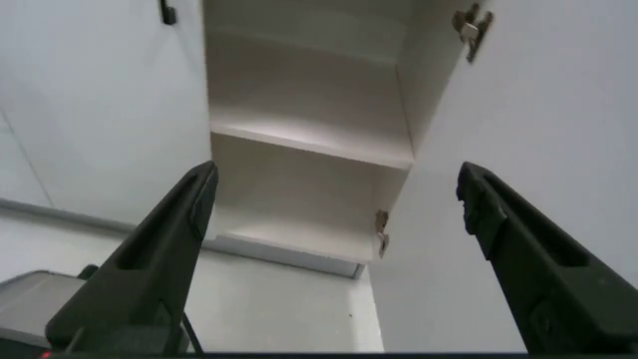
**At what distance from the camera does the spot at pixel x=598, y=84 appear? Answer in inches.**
9.8 inches.

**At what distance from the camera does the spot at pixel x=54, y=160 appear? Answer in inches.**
26.3 inches.

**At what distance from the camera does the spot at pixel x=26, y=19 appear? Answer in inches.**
19.0 inches.

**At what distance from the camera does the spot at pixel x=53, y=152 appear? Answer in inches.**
25.7 inches.

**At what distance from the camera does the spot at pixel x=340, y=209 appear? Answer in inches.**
32.6 inches.

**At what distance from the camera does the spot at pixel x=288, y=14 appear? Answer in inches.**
34.4 inches.

